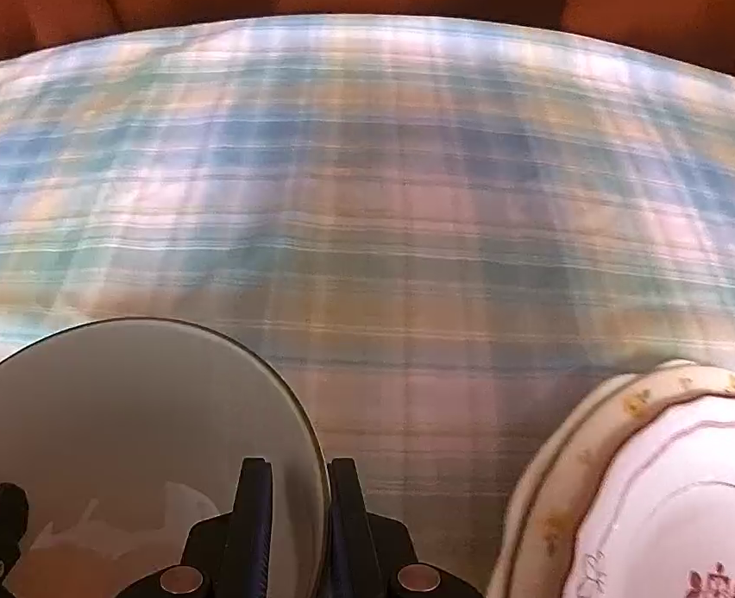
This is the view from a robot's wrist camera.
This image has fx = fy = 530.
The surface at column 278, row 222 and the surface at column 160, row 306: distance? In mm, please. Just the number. 81
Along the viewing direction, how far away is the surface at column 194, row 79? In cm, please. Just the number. 38.1
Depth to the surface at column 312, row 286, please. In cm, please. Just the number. 26.9
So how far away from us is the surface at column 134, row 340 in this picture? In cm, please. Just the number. 13.5
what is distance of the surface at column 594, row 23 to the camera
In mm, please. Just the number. 419
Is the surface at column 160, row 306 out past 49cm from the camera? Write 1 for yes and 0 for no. 0
